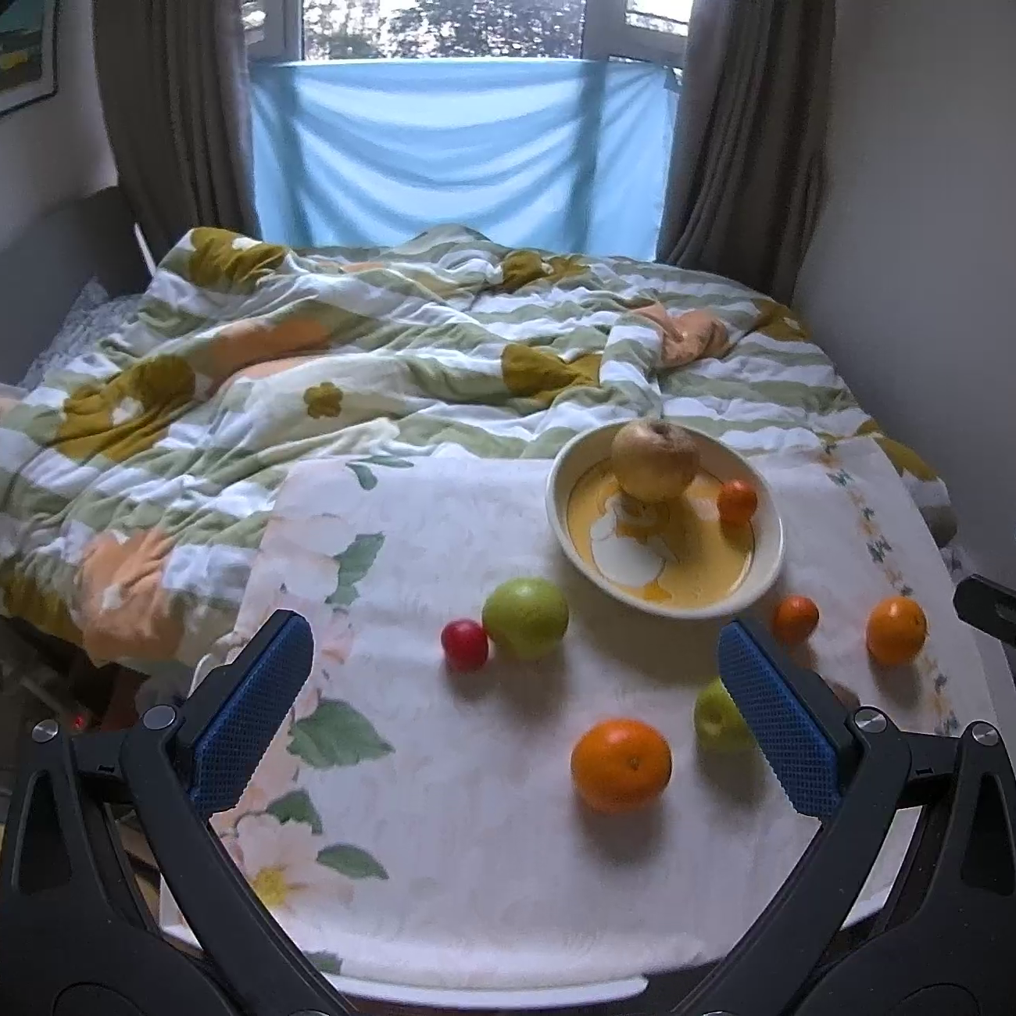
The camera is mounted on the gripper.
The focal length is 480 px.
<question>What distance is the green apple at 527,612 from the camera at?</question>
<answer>I'd estimate 27.9 centimetres.</answer>
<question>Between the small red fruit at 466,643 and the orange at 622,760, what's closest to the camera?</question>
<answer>The orange is nearer the lens.</answer>
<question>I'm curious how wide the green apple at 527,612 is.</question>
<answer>Around 5.2 centimetres, I'd say.</answer>
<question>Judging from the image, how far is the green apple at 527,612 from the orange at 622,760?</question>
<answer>Estimated: 10.4 centimetres.</answer>
